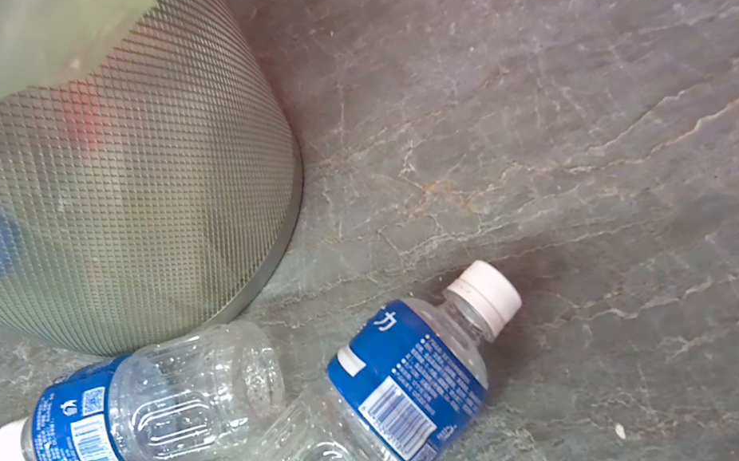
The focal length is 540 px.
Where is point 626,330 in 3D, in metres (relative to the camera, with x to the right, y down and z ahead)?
(0.126, 0.047, 0.268)

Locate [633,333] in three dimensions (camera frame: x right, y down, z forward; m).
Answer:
(0.129, 0.048, 0.266)

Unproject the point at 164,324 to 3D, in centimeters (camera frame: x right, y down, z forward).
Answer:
(-12.0, 5.2, 30.8)

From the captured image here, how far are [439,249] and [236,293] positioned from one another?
124 millimetres

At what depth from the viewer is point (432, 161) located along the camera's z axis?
34.4cm

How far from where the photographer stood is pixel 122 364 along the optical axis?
0.886ft

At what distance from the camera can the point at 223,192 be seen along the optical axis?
0.947 feet

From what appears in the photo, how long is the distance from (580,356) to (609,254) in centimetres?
5.5

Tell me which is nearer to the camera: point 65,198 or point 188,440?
point 65,198

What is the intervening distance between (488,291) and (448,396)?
50 millimetres

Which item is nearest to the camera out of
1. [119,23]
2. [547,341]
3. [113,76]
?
[119,23]

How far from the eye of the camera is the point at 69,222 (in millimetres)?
232

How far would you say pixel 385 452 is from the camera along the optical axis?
224 millimetres

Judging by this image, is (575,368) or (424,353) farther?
(575,368)

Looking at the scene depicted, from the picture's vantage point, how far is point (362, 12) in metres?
0.421

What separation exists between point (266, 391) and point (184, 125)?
131mm

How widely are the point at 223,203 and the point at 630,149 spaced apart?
227 millimetres

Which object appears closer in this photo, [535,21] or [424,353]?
[424,353]

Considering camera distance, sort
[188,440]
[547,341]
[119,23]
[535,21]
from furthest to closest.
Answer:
1. [535,21]
2. [547,341]
3. [188,440]
4. [119,23]

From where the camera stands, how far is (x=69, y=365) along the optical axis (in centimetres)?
35.1

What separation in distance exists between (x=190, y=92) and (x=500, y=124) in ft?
0.610

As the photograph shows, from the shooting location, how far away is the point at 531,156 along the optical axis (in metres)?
0.326

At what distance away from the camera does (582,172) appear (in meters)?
0.313
